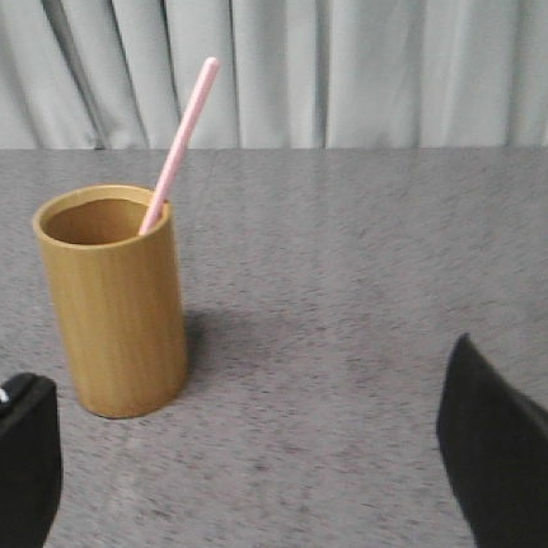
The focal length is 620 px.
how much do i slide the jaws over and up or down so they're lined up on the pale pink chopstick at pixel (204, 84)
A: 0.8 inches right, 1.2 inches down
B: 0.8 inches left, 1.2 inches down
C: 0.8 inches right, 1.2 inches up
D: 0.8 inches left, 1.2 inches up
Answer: D
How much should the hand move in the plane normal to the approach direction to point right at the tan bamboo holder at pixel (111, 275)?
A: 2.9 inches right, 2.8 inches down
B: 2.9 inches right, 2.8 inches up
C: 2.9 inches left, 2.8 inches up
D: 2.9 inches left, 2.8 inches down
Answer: D
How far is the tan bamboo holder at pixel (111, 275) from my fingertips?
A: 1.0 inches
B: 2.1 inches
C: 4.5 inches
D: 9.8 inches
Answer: D
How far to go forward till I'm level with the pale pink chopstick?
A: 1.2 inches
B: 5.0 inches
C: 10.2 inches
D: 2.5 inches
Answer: C
